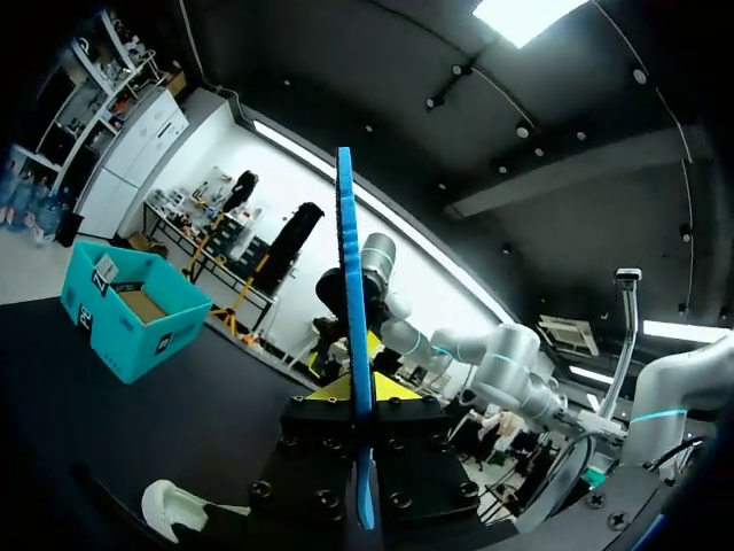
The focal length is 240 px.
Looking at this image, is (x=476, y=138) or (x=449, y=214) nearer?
(x=476, y=138)

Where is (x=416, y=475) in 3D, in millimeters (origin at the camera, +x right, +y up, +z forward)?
(14, -53, 49)

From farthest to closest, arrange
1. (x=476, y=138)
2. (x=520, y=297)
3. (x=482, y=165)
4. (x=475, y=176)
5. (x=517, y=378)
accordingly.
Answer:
1. (x=520, y=297)
2. (x=475, y=176)
3. (x=482, y=165)
4. (x=476, y=138)
5. (x=517, y=378)

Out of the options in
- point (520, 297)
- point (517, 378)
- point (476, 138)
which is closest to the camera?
point (517, 378)

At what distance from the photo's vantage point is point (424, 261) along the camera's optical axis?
3.663 meters

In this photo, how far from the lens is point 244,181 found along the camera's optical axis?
2248 mm

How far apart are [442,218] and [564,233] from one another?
1795mm

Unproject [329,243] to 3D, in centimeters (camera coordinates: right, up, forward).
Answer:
(-47.3, 51.5, 324.9)

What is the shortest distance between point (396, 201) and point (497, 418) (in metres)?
3.760

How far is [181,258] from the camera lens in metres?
2.592

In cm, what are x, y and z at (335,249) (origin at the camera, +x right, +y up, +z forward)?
(-39.6, 43.8, 327.2)

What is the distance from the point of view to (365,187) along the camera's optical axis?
2.988 meters

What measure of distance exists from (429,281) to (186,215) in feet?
12.379

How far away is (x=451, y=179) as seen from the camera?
2.947 m

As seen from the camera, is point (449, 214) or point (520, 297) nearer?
point (449, 214)

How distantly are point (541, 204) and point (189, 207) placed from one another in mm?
4571

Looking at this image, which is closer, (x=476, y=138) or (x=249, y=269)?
(x=476, y=138)

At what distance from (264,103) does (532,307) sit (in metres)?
5.845

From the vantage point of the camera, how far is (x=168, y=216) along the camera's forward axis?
7.519 feet

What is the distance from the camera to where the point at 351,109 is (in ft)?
8.704

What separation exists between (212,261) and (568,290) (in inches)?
205.94

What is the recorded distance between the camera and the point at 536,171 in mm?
1566

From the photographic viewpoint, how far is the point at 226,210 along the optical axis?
2.215m
